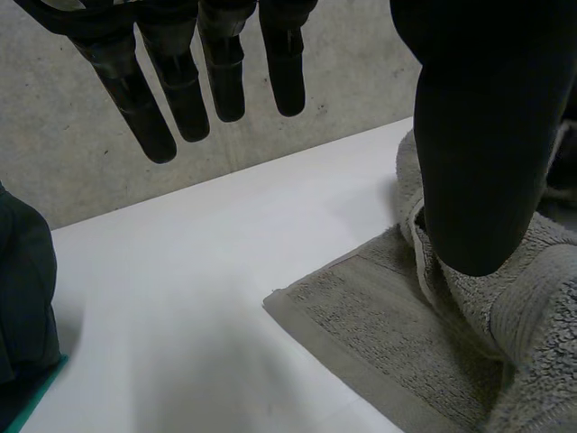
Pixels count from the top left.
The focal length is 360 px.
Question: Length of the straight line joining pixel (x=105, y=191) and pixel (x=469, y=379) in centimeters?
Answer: 60.3 cm

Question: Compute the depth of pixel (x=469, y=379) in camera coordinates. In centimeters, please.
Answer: 20.0 cm

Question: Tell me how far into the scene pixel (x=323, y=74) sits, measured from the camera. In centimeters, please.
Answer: 71.7 cm

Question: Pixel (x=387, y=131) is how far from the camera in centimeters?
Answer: 74.9 cm

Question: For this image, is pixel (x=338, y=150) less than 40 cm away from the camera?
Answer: no

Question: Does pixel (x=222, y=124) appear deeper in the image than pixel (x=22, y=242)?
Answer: yes

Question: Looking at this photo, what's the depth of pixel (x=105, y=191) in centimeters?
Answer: 60.9 cm

